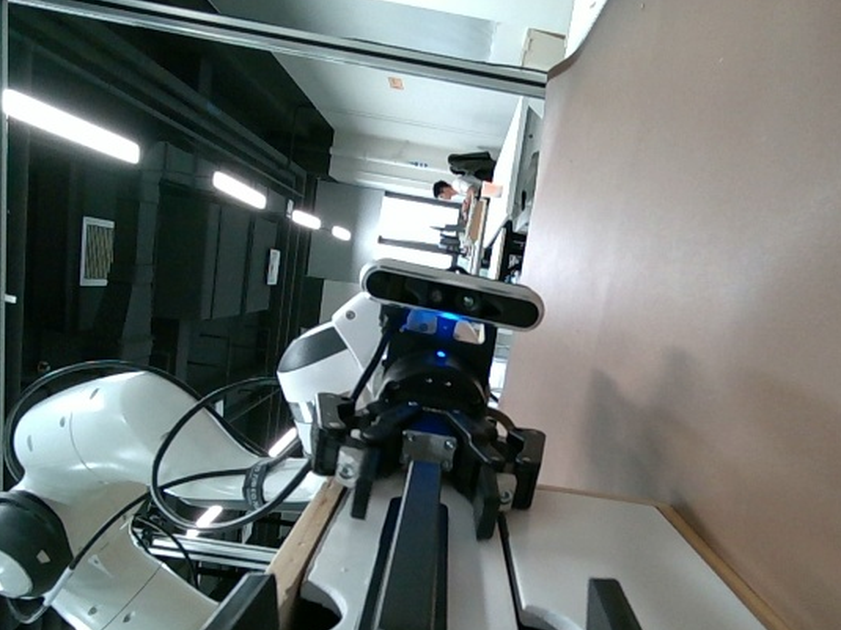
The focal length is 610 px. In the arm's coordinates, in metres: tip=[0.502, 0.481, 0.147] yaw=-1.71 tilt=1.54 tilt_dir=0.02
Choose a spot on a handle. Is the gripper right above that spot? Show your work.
Handle: pixel (417, 594)
Spot straight below the gripper: (435, 596)
Offset right in the picture: about 0.001 m
Offset up in the picture: about -0.003 m
Picture right, in the arm's axes = (cos(yaw), sin(yaw)) = (cos(-1.71), sin(-1.71)) = (-0.139, -0.990)
Picture up, in the arm's axes = (-sin(yaw), cos(yaw)) = (0.990, -0.139)
Move = offset right * picture right + offset up * picture up = 0.001 * (-0.139, -0.990) + (-0.003) * (0.990, -0.139) = (-0.003, -0.001) m
Goal = tip + move = (0.502, 0.481) + (-0.003, -0.001) = (0.499, 0.480) m
Length of the move = sqrt((-0.003)^2 + (-0.001)^2) = 0.003 m
Lined up (within 0.02 m)? 0.003 < 0.02, so yes
